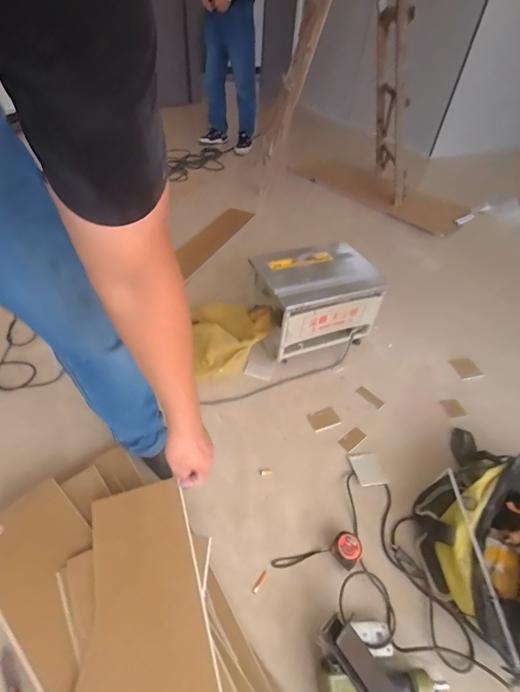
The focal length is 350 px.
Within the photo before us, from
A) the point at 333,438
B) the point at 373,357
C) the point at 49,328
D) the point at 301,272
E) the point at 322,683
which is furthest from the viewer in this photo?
the point at 373,357

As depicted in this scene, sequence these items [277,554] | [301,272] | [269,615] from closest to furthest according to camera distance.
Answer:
[269,615]
[277,554]
[301,272]

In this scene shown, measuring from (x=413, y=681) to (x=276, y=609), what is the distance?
27.2 cm

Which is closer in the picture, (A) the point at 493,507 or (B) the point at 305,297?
(A) the point at 493,507

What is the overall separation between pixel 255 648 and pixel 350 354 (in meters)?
0.973

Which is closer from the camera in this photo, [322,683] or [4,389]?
[322,683]

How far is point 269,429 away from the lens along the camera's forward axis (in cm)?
106.0

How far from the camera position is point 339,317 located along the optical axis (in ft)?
3.930

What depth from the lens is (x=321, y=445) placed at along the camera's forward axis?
41.21 inches

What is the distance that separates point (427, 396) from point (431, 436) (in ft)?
0.541

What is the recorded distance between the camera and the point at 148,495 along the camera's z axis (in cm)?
79.6

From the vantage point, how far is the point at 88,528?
29.28 inches

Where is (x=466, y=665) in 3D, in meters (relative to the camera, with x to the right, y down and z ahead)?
(0.405, 0.627, 0.689)

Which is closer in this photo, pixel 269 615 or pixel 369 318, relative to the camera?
pixel 269 615

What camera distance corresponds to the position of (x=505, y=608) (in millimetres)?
701

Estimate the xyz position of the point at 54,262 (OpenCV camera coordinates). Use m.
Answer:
(-0.317, -0.130, 0.538)

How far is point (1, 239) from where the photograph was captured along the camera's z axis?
1.667 feet

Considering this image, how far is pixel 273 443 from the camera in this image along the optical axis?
102.9cm

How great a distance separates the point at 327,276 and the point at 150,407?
0.719 metres

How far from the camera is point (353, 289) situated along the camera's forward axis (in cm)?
113.8

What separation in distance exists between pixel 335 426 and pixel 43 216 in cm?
92.2

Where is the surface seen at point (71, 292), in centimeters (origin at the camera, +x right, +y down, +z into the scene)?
(-29.9, -8.6, 55.2)

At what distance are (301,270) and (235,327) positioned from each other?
302 millimetres
